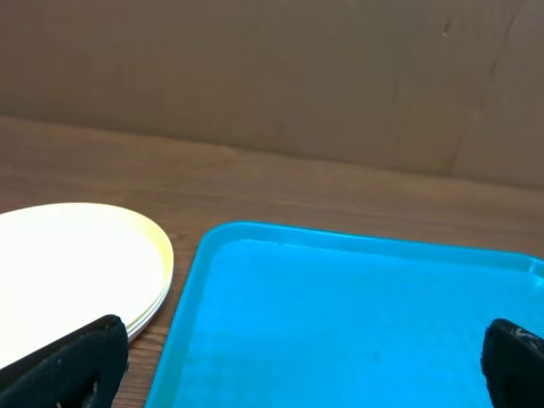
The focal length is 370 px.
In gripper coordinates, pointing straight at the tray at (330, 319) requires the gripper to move down.
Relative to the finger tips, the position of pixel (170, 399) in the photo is lower.
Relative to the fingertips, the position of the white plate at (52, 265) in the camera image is higher.
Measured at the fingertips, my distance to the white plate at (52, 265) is 31 centimeters.
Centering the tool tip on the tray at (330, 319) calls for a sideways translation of 2 centimeters to the right.
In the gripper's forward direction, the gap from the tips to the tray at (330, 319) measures 17 centimeters.
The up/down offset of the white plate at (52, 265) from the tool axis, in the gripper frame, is 11 centimeters down.
